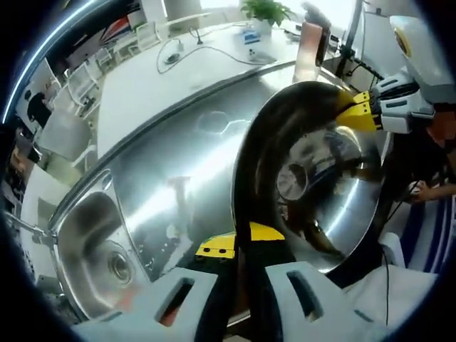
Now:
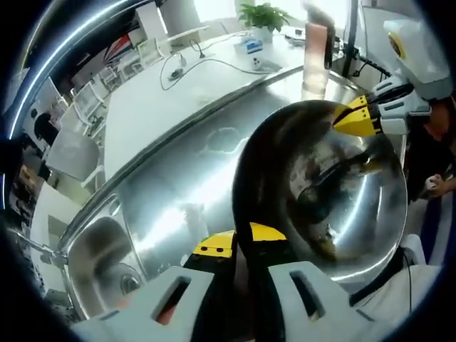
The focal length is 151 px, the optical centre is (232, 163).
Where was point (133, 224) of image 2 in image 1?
[125, 200]
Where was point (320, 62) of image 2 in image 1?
[312, 59]
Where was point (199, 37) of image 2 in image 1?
[199, 24]
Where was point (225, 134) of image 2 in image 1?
[214, 117]
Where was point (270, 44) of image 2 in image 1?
[268, 37]
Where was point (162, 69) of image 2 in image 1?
[159, 53]
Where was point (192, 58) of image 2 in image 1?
[190, 44]
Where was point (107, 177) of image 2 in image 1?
[100, 154]
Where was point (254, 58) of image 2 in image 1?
[250, 49]
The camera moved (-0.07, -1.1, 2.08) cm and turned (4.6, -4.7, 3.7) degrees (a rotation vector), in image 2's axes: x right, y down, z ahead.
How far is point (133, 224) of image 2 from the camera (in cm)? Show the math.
In image 1: (125, 200)
Lens distortion: too large to triangulate
Depth by eye ≈ 21.4 cm
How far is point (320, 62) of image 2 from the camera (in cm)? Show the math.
In image 1: (312, 59)
Lens distortion: too large to triangulate
Depth by eye ≈ 25.6 cm
